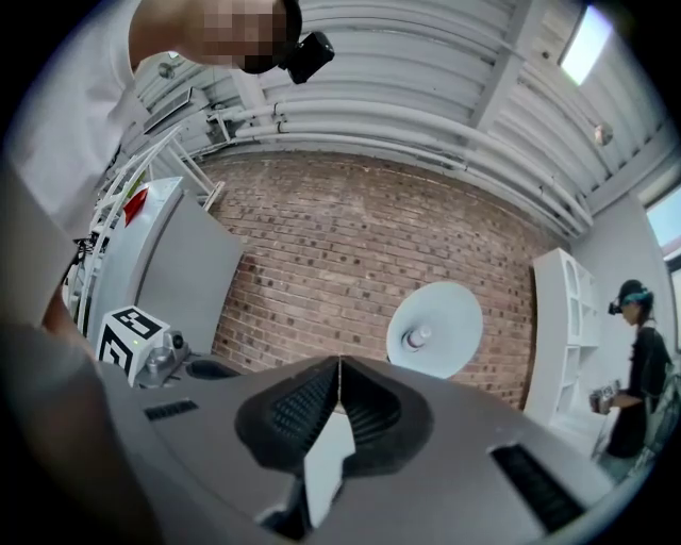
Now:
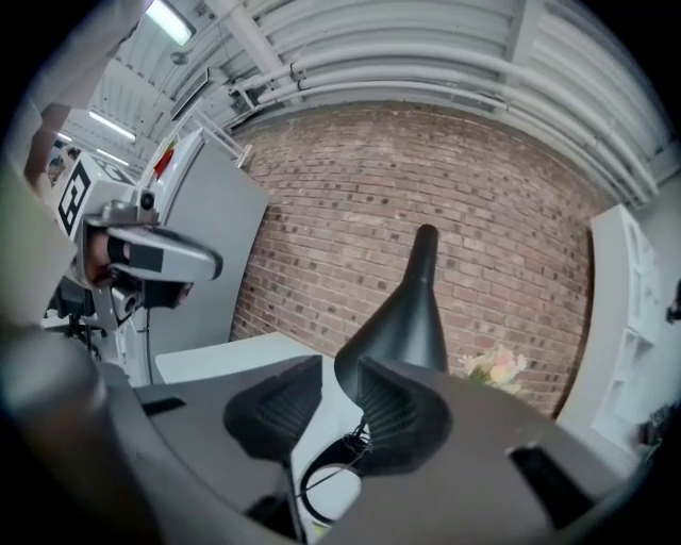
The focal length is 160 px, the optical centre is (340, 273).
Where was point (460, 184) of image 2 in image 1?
[420, 245]
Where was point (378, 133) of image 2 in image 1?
[350, 191]
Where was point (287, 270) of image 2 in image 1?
[264, 325]
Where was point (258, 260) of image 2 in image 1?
[230, 311]
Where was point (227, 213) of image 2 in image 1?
[203, 269]
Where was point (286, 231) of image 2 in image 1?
[262, 284]
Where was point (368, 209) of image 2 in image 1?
[342, 268]
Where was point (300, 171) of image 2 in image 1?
[275, 222]
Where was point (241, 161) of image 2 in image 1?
[212, 198]
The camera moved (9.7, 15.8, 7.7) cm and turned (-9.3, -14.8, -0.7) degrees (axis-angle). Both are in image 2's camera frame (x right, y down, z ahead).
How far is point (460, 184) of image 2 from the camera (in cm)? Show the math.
Same point in image 1: (420, 245)
Lens distortion: too large to triangulate
Estimated depth: about 66.0 cm
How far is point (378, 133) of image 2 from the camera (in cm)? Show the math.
Same point in image 1: (350, 191)
Lens distortion: too large to triangulate
Estimated depth: about 83.0 cm
